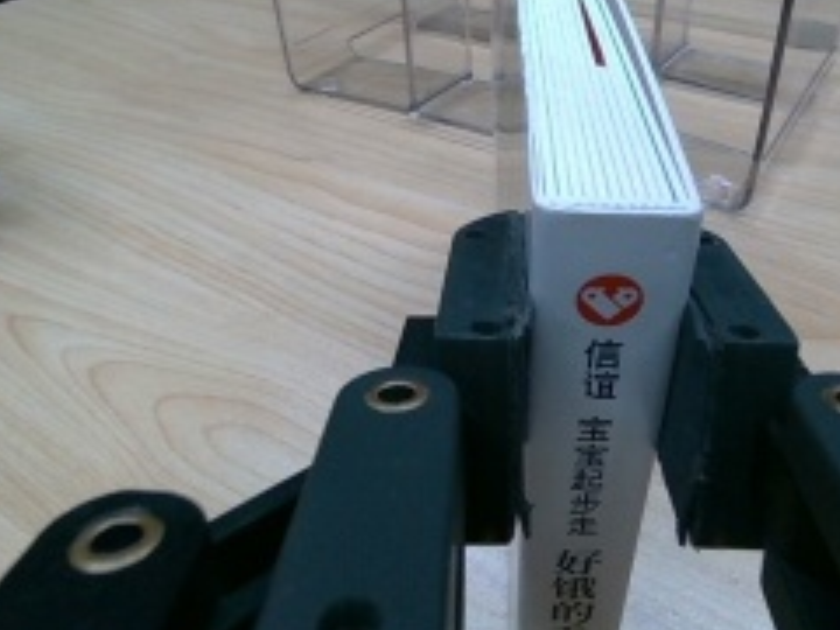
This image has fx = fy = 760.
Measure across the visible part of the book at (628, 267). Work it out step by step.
True size ~ 1.7 cm
Edges: (531, 269), (696, 266)
Size in the image = sqrt((696 - 531)**2 + (269 - 266)**2) = 165 px
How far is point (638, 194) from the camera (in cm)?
7.4
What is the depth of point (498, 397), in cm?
7.5
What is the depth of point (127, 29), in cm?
47.4
